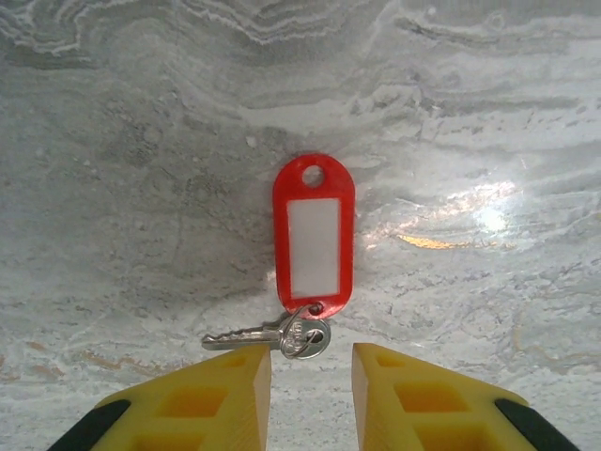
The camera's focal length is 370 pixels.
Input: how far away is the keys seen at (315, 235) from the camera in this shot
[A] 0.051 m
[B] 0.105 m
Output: [B] 0.105 m
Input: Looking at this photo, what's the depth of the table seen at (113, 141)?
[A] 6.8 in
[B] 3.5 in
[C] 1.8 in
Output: [B] 3.5 in
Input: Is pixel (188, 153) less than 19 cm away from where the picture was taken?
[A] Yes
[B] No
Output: [A] Yes
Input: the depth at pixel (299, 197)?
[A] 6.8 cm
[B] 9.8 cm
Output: [B] 9.8 cm
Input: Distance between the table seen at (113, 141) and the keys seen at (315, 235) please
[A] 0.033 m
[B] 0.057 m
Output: [B] 0.057 m
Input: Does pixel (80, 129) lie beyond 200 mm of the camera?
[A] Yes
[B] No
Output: [B] No
